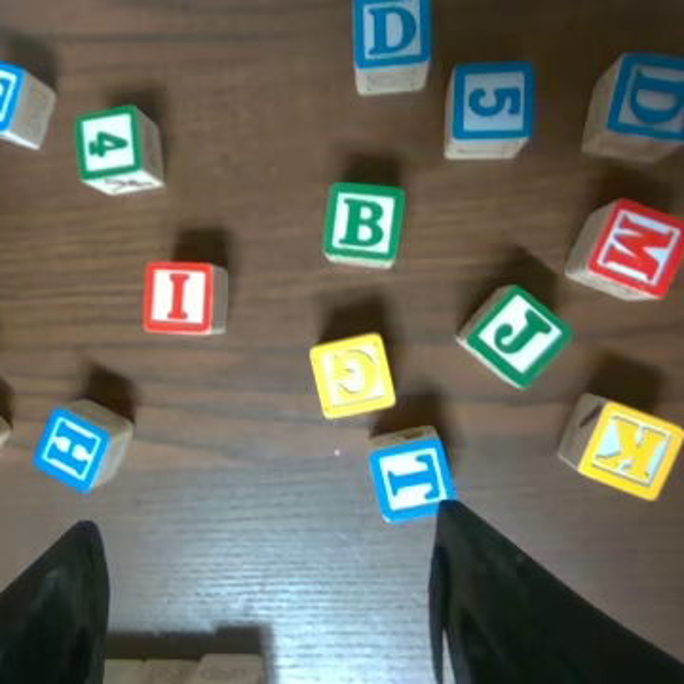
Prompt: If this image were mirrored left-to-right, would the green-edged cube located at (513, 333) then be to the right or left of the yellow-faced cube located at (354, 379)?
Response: left

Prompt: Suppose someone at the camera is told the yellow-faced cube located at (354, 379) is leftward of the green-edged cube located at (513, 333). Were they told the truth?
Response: yes

